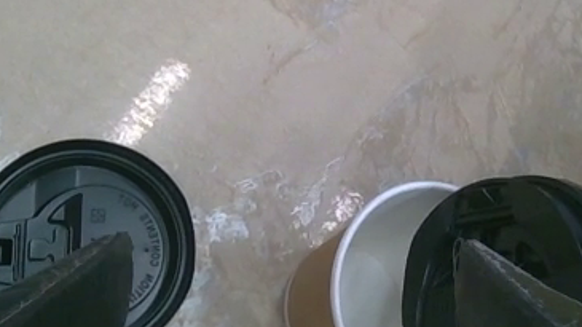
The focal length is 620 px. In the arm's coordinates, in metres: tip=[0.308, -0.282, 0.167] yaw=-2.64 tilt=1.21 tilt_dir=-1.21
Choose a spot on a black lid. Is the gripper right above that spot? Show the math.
Black lid: at (75, 193)
Spot straight below the gripper: (184, 312)
Offset right in the image ≈ -0.052 m
Offset up in the image ≈ 0.048 m
Image right, in the arm's axes = (cos(yaw), sin(yaw)) = (cos(-2.64), sin(-2.64)) = (-0.877, -0.481)
Image up, in the arm's axes = (-sin(yaw), cos(yaw)) = (0.481, -0.877)
Move = offset right * image right + offset up * image up = -0.052 * (-0.877, -0.481) + 0.048 * (0.481, -0.877) = (0.069, -0.017) m
New position = tip + move = (0.308, -0.282) + (0.069, -0.017) = (0.377, -0.299) m
Length of the move = sqrt(0.069^2 + (-0.017)^2) = 0.071 m
Lined up (within 0.02 m)? 0.071 >= 0.02, so no
